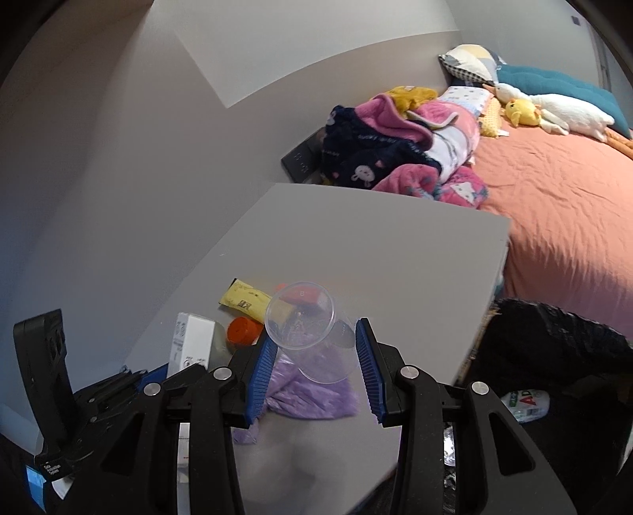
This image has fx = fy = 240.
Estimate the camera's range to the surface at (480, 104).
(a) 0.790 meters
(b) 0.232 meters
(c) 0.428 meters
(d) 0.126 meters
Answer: a
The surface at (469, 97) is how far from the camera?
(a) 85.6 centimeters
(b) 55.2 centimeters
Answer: a
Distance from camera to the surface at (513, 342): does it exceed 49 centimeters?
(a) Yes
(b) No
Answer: b
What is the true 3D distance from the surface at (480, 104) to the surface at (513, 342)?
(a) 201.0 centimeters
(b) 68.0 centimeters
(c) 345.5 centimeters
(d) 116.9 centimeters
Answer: d
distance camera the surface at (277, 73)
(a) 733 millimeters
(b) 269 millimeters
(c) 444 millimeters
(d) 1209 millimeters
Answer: c
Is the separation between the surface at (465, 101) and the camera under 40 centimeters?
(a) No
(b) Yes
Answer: a
